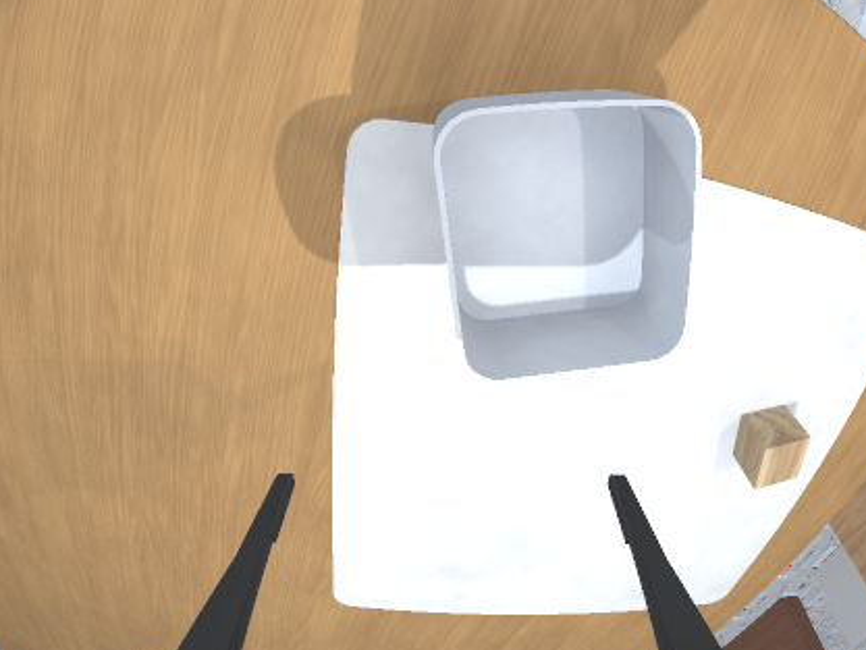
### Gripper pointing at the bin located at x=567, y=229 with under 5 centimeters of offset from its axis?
Nope.

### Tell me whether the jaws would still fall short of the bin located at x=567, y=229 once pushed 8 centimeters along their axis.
Yep.

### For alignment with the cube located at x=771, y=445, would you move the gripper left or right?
Right.

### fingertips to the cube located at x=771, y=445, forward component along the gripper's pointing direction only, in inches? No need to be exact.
About 4 inches.

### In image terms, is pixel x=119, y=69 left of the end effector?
Yep.

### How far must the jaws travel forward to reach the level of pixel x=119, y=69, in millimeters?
About 125 millimeters.

